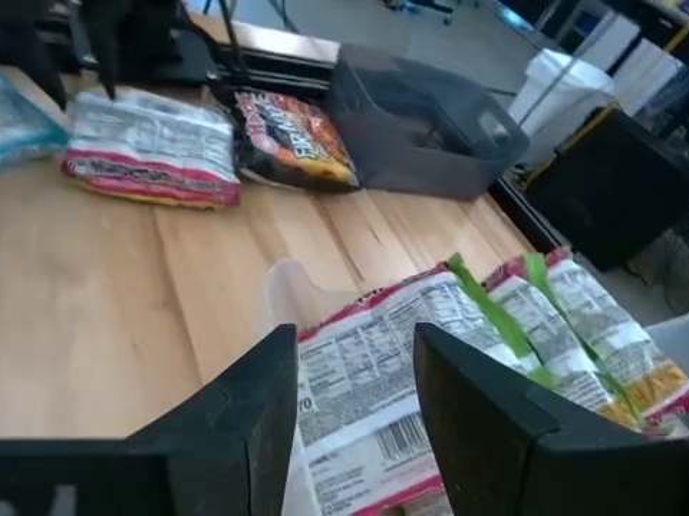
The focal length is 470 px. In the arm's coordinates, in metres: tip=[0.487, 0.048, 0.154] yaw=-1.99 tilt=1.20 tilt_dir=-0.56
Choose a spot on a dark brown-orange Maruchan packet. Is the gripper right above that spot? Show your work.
Dark brown-orange Maruchan packet: at (293, 152)
Where the gripper would land: below the image
Error right in the image ~ 0.006 m
Error up in the image ~ 0.281 m
Image right, in the arm's axes = (cos(yaw), sin(yaw)) = (cos(-1.99), sin(-1.99)) = (-0.407, -0.913)
Image up, in the arm's axes = (-sin(yaw), cos(yaw)) = (0.913, -0.407)
Move = error right * image right + error up * image up = 0.006 * (-0.407, -0.913) + 0.281 * (0.913, -0.407) = (0.254, -0.120) m
New position = tip + move = (0.487, 0.048) + (0.254, -0.120) = (0.741, -0.072) m
Length of the move = sqrt(0.254**2 + (-0.120)**2) = 0.281 m
Lined up (within 0.02 m)? 0.281 >= 0.02, so no
